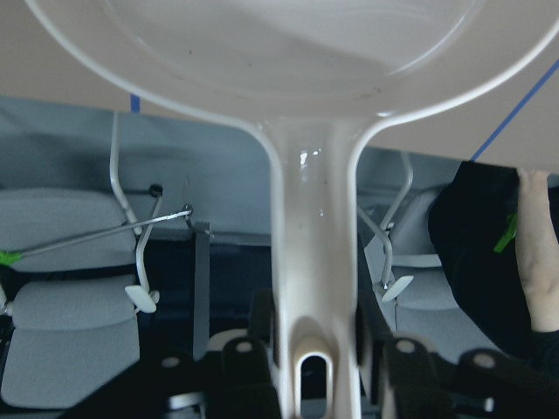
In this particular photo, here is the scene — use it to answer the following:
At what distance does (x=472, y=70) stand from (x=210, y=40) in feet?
0.389

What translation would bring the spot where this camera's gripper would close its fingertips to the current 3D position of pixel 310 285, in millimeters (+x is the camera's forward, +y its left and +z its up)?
(-8, 3, 10)

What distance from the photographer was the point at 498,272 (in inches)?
45.48

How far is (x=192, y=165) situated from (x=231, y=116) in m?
1.760

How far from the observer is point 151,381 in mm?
93

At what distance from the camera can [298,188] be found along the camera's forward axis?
151 millimetres

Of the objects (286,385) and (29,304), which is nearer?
(286,385)

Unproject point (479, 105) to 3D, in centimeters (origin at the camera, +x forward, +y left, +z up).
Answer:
(56.3, -26.5, 14.2)

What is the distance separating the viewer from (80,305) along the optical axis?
1.499m

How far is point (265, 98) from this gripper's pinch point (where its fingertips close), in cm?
9.7

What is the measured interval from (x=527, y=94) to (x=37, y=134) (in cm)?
170.6

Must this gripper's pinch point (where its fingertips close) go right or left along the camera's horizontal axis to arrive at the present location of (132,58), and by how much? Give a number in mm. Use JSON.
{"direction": "left", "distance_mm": 76}

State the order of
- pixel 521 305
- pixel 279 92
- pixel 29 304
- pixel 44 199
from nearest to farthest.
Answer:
pixel 279 92, pixel 521 305, pixel 44 199, pixel 29 304

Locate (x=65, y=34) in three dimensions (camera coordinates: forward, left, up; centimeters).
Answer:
(13.9, 7.6, 6.0)

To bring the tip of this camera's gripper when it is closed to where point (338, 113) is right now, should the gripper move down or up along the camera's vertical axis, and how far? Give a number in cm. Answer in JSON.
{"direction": "up", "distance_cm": 7.4}

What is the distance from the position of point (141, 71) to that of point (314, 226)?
9.3cm

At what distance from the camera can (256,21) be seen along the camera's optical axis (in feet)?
0.643

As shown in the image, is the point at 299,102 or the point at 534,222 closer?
the point at 299,102

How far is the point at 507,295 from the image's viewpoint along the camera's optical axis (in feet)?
3.596

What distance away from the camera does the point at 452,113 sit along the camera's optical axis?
1.857 ft

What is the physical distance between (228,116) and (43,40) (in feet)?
1.146

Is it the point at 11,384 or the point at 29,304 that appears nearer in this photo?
the point at 11,384

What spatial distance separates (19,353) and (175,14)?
5.485ft

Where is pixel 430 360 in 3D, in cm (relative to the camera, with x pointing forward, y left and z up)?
(9.8, -3.4, -3.7)

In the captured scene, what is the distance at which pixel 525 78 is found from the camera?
1.763ft

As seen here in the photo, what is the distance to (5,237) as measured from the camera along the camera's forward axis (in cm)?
138.5

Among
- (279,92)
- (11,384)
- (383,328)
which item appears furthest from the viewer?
(11,384)
